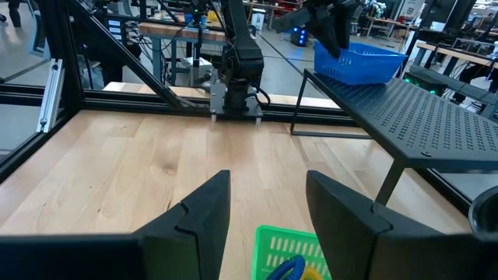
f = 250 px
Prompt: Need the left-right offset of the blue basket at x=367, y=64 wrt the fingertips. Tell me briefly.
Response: Just about 7.6 in to the right.

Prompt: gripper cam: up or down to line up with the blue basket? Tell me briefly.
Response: Needs to go up.

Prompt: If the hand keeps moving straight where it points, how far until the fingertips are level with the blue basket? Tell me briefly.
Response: Around 13.8 in to go.

